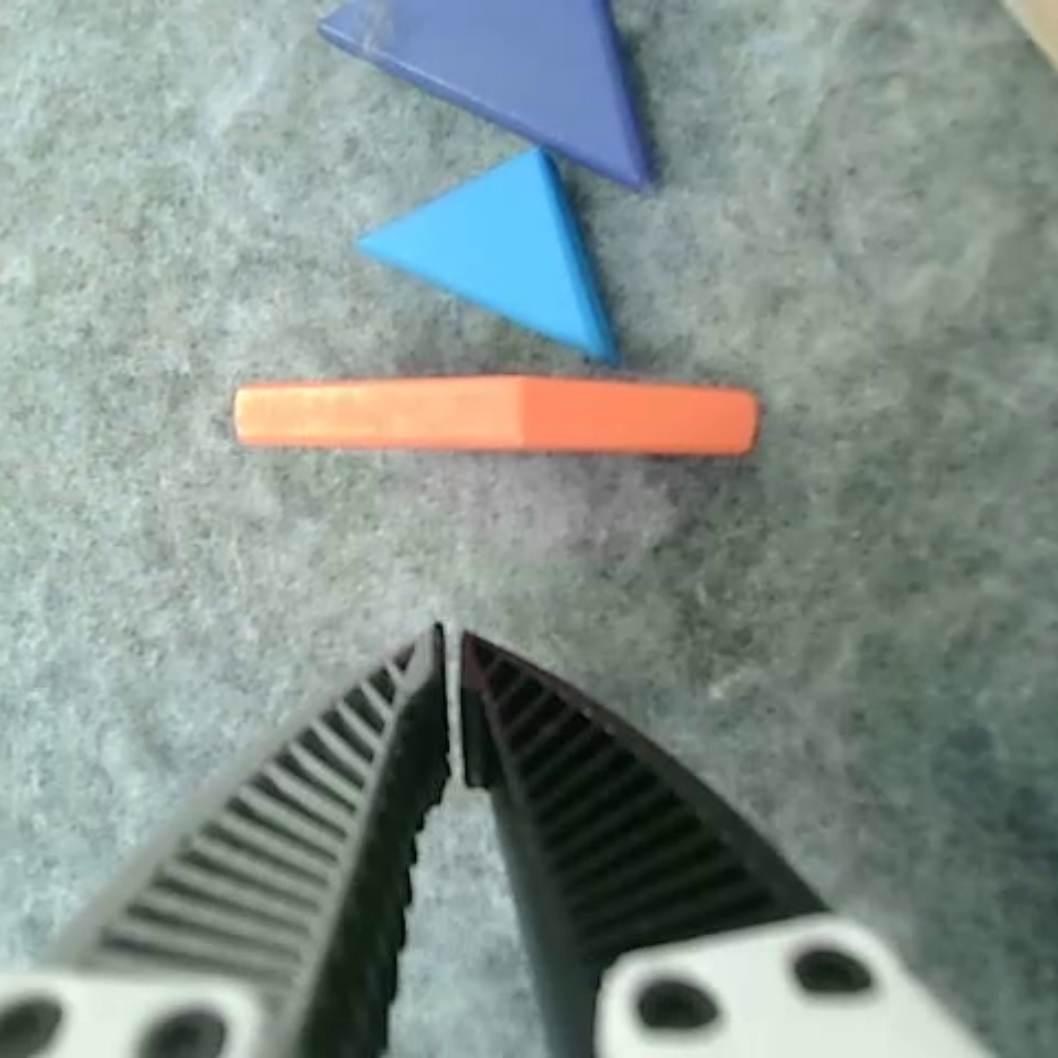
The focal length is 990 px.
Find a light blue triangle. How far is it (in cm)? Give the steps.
Location: (503, 243)
Endpoints: (484, 307), (552, 161)
Size in the image = √((552 − 484)² + (307 − 161)²) = 161 px
Real size ≈ 2.6 cm
Distance from the camera = focal length × real size / size in the image = 990 × 2.6 / 161 = 16.0 cm
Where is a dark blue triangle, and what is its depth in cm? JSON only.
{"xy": [494, 56], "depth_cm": 16.7}
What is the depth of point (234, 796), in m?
0.100
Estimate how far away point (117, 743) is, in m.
0.202
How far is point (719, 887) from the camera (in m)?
0.088
